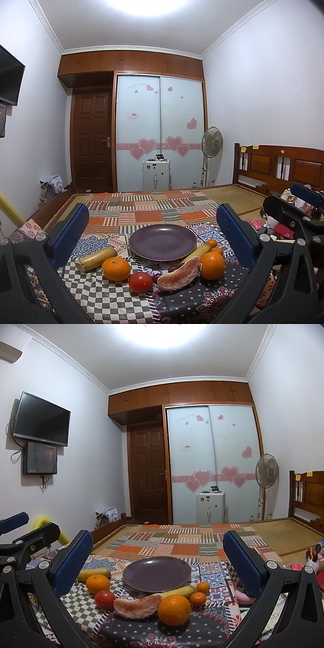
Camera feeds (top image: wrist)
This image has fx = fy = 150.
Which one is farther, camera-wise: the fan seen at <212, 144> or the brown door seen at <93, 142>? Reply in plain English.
That's the brown door.
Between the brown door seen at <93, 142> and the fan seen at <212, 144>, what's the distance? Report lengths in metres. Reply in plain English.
Around 2.1 meters, point to point.
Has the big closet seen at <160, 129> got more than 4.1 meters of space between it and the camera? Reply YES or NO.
NO
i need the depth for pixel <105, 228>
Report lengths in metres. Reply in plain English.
The camera is 0.8 meters from pixel <105, 228>.
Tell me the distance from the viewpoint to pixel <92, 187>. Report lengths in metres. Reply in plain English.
Pixel <92, 187> sits about 2.8 meters away.
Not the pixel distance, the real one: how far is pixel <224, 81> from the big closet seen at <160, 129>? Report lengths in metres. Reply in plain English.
Around 1.3 meters.
